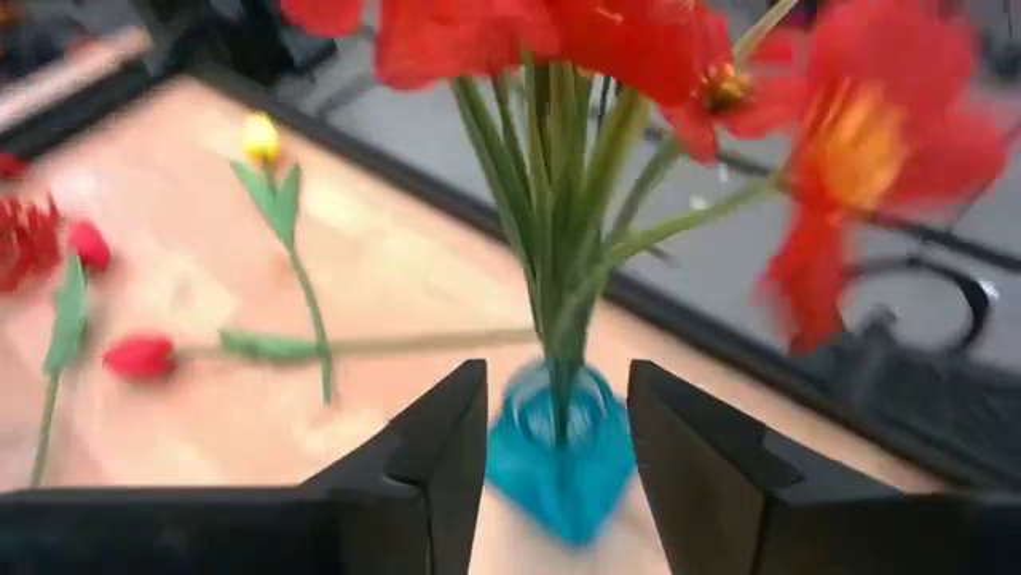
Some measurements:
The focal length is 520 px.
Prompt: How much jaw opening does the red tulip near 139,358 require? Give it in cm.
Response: Something like 3.2 centimetres.

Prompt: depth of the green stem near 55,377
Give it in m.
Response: That's 0.390 metres.

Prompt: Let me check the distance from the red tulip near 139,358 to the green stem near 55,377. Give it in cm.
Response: The distance is about 8.8 centimetres.

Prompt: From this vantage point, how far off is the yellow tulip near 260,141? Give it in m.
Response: 0.500 metres from the camera.

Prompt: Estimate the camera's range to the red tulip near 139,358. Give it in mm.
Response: Depth: 366 millimetres.

